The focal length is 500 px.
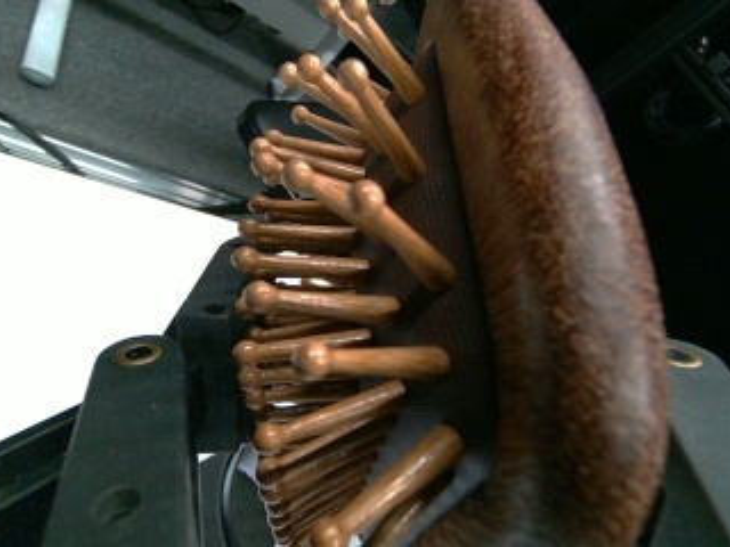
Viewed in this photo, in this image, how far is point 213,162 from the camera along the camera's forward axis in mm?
1460

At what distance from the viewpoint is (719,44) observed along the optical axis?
112.2cm

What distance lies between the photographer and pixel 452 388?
0.223 ft

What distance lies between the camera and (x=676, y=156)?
1165 mm

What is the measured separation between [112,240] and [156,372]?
315 millimetres

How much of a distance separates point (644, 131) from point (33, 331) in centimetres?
133.8

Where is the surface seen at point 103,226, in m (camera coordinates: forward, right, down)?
(0.352, -0.190, -0.034)

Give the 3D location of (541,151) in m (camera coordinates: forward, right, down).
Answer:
(0.055, 0.019, -0.013)

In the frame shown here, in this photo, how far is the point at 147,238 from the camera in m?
0.373

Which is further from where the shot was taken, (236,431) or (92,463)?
(236,431)

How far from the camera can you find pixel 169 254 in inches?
14.85

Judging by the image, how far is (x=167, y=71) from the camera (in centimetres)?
153.1

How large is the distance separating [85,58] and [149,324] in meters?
1.336

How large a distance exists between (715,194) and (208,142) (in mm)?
1323

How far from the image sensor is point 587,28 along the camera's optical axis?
4.203 feet

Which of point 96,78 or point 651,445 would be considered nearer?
point 651,445

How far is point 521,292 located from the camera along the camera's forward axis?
0.179 feet

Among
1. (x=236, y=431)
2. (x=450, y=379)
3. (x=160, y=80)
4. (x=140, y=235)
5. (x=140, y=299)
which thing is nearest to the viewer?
(x=450, y=379)

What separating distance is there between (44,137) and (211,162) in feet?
1.454

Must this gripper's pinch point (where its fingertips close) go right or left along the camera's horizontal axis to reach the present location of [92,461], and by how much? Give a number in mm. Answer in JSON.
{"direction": "left", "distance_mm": 38}

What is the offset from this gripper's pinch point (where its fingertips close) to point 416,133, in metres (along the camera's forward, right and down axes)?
(-0.030, 0.003, -0.025)

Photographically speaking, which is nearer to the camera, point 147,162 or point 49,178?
point 49,178

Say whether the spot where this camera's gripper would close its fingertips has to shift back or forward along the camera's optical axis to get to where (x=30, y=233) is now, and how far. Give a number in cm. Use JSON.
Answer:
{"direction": "forward", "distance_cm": 19.5}

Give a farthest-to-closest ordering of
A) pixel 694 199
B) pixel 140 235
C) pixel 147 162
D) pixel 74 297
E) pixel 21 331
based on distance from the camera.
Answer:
pixel 147 162
pixel 694 199
pixel 140 235
pixel 74 297
pixel 21 331

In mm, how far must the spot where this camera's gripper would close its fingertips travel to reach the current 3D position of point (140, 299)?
271

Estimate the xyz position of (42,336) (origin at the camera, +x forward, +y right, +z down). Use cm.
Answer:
(27.6, -18.6, 3.6)

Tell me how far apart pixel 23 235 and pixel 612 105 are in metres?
1.316
